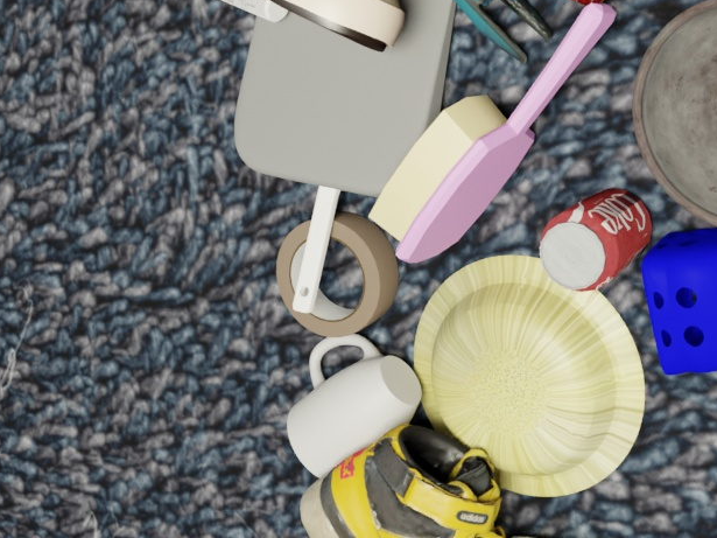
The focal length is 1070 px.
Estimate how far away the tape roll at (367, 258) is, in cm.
83.5
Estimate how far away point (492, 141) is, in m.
0.71
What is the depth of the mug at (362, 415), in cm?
82.8
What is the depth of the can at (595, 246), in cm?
70.8
